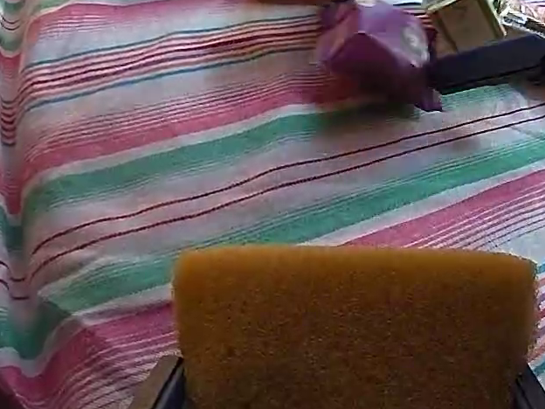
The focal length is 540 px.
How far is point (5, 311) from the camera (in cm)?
14.4
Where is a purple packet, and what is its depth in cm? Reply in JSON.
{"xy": [375, 45], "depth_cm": 21.1}
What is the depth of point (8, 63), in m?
0.217
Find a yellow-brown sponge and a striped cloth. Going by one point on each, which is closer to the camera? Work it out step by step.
Yellow-brown sponge: pixel (317, 356), depth ≈ 10.3 cm
Striped cloth: pixel (84, 100), depth ≈ 20.1 cm
Depths: 10.3 < 20.1
Answer: yellow-brown sponge
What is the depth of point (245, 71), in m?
0.231
